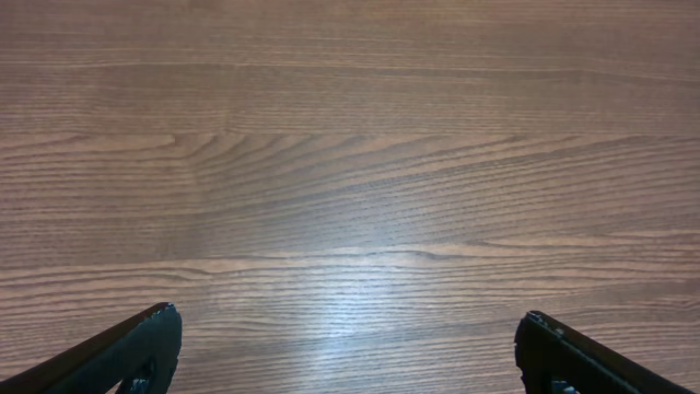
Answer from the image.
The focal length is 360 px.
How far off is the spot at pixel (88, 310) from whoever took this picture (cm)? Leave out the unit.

26.7

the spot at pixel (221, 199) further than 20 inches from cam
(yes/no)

no

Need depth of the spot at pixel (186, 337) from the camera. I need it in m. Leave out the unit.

0.270

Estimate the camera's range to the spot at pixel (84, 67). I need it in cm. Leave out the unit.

35.2

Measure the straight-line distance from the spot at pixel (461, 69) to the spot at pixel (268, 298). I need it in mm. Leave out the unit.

340

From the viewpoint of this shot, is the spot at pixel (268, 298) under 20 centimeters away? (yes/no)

no

